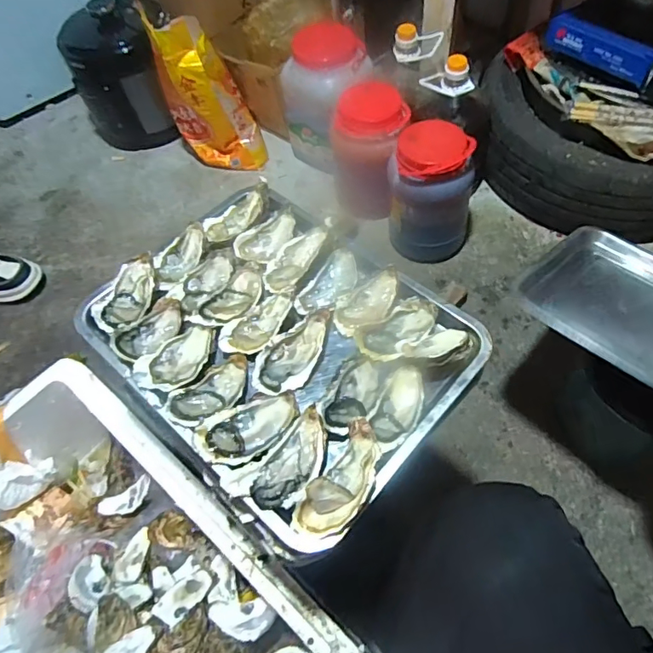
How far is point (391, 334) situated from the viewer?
1.811ft

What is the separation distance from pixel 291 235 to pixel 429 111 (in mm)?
601

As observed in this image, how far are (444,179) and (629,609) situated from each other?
803mm

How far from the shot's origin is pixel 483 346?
1.741 feet

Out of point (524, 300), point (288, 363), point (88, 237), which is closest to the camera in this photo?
point (288, 363)

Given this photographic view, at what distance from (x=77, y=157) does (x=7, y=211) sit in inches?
9.05

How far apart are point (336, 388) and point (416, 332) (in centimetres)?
11.5

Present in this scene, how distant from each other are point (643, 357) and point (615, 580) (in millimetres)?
410

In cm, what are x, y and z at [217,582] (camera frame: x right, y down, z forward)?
(-14.1, 33.7, 70.5)

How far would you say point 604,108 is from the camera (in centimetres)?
97.8

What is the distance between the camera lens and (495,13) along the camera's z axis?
1.469 m

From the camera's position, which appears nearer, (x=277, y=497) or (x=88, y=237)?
(x=277, y=497)

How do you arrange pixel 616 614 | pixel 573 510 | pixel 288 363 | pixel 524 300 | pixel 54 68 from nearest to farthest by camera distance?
1. pixel 616 614
2. pixel 288 363
3. pixel 524 300
4. pixel 573 510
5. pixel 54 68

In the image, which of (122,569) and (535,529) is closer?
(535,529)

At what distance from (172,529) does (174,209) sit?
0.872m

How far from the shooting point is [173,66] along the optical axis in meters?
1.109

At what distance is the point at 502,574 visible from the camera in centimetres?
35.9

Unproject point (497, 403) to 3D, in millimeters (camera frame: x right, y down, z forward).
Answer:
(336, 149, 983)

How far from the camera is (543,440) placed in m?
0.936

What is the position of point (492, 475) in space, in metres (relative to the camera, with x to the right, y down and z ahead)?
(0.307, 0.271, 0.930)

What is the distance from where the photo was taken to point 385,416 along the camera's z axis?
1.659 ft

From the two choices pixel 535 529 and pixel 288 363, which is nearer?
pixel 535 529

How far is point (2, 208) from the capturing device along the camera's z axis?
4.545ft
